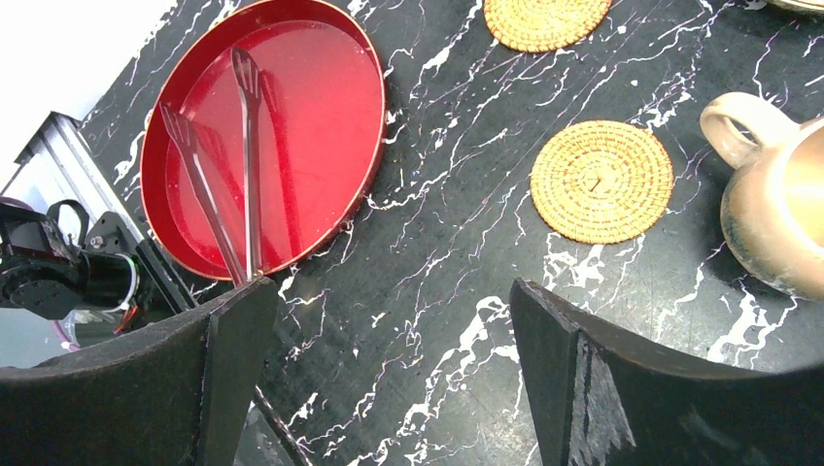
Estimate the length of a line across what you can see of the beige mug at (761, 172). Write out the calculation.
Actual span ≈ 10.1 cm
Edge pixels: (761, 99), (761, 280)
Span in the image = 280 − 99 = 181 px
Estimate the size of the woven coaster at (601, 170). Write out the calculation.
Actual span ≈ 9.6 cm
Edge pixels: (601, 120), (601, 243)
Span in the image = 243 − 120 = 123 px
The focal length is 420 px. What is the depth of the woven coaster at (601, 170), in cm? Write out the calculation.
Distance = focal length × actual span / span in the image = 420 × 9.6 / 123 = 32.8 cm
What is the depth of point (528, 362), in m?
0.128
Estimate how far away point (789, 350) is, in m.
0.263
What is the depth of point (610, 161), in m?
0.317
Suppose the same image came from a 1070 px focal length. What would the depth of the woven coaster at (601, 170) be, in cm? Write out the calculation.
Distance = focal length × actual span / span in the image = 1070 × 9.6 / 123 = 83.5 cm
